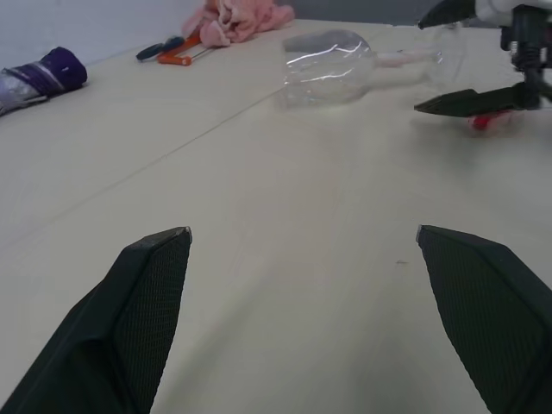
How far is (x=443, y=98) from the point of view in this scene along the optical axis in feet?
0.89

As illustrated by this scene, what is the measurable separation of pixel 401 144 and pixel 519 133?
9.7cm

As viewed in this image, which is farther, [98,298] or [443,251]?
[443,251]

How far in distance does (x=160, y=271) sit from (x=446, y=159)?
247 millimetres

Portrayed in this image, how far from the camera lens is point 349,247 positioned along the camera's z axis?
7.95 inches

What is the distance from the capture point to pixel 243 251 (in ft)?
0.68

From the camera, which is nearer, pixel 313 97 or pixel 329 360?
pixel 329 360

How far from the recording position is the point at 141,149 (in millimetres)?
322

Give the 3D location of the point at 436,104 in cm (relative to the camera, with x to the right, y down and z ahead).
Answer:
(12.9, -8.4, 27.4)

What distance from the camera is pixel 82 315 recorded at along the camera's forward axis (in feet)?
0.20

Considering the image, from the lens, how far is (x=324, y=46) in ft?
1.09

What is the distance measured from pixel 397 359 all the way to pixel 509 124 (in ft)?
0.84

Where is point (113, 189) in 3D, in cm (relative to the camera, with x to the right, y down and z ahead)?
(-13.2, -1.5, 27.5)

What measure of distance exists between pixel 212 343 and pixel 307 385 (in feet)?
0.16

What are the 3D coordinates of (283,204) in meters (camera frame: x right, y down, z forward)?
(0.005, -0.002, 0.238)

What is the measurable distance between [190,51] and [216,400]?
59.0cm

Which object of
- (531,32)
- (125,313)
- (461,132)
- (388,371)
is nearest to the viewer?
(125,313)

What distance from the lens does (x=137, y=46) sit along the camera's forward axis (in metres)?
0.65

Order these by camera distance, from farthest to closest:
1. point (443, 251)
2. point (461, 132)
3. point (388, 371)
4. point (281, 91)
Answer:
point (281, 91), point (461, 132), point (388, 371), point (443, 251)

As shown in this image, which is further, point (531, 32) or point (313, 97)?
point (313, 97)

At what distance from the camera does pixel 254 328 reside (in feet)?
0.55

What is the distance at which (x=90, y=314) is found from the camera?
60mm

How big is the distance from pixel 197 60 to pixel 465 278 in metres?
0.56
